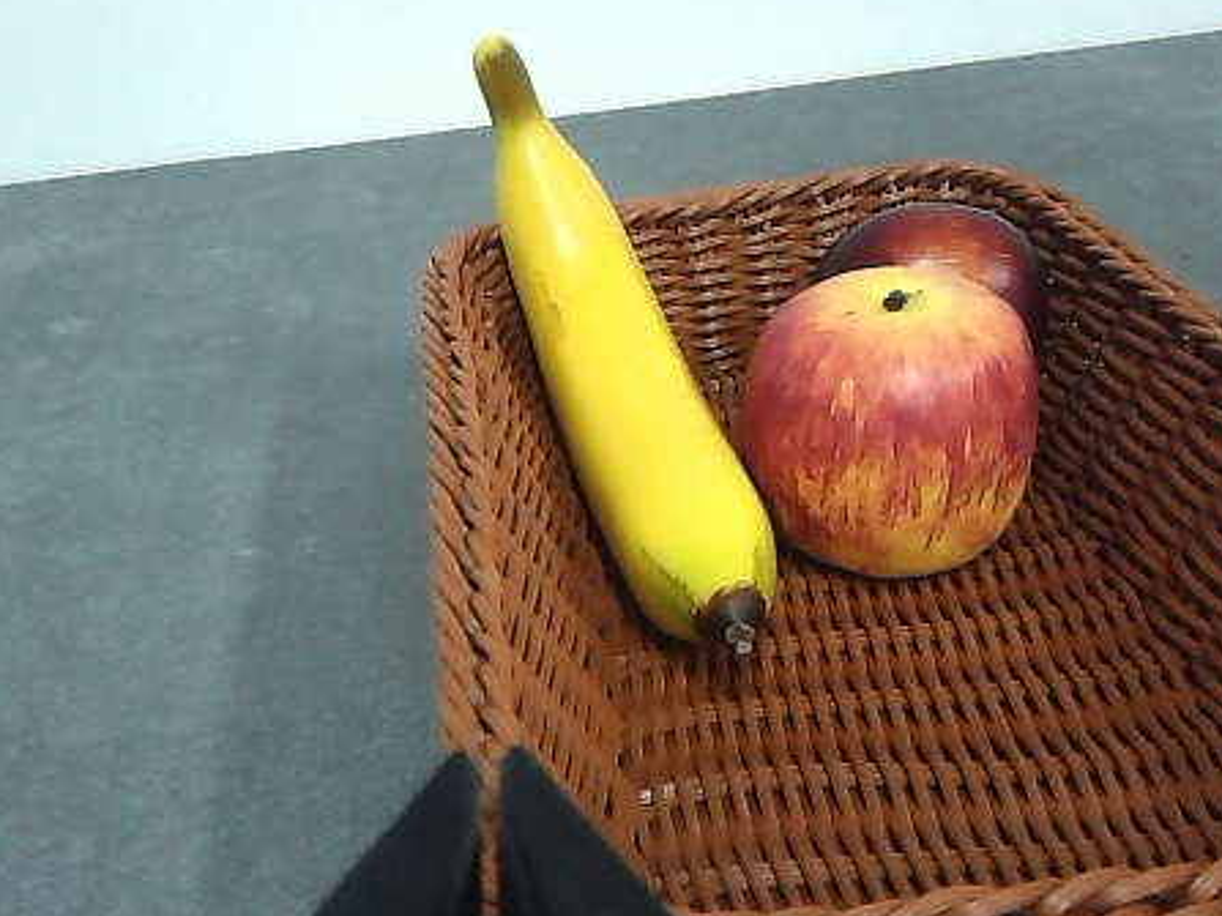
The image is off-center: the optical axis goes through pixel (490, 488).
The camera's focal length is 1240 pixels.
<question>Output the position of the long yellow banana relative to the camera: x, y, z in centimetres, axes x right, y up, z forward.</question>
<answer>(4.2, -0.5, 27.5)</answer>
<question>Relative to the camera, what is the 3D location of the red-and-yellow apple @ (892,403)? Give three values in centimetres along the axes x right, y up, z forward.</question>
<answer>(9.0, 1.9, 27.9)</answer>
